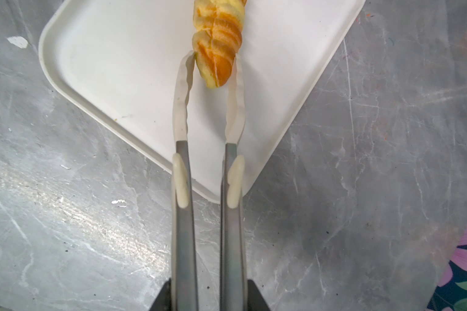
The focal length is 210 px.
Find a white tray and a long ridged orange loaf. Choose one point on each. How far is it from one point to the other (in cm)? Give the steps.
White tray: at (115, 42), depth: about 18.6 cm
Long ridged orange loaf: at (218, 17), depth: about 16.9 cm
Offset across the image: about 9.2 cm
Depth offset = 18.6 - 16.9 = 1.7 cm
Straight-line distance = sqrt(offset across the image^2 + depth offset^2) = sqrt(9.2^2 + 1.7^2) = 9.4 cm
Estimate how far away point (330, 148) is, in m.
0.262
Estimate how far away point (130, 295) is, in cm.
21.2
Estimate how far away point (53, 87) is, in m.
0.179
